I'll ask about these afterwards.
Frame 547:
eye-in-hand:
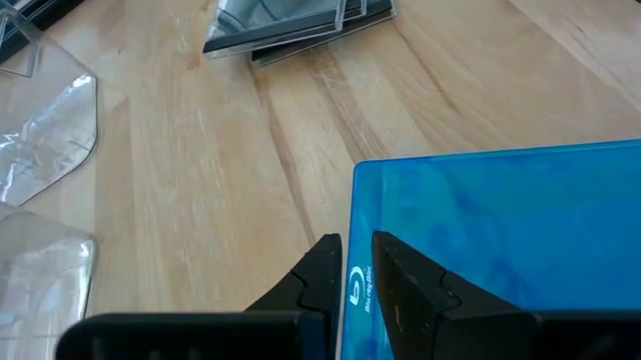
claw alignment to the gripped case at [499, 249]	6.8 cm to the right, 2.1 cm down
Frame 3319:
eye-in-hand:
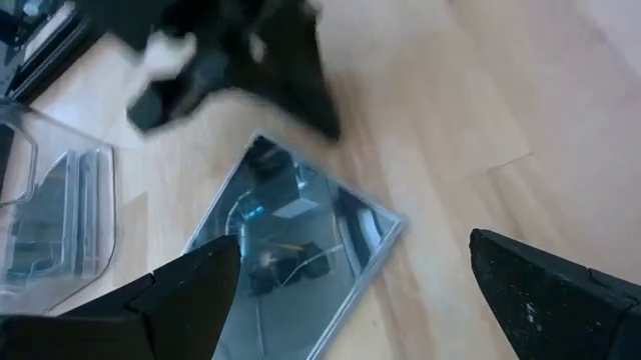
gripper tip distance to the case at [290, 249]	9.6 cm
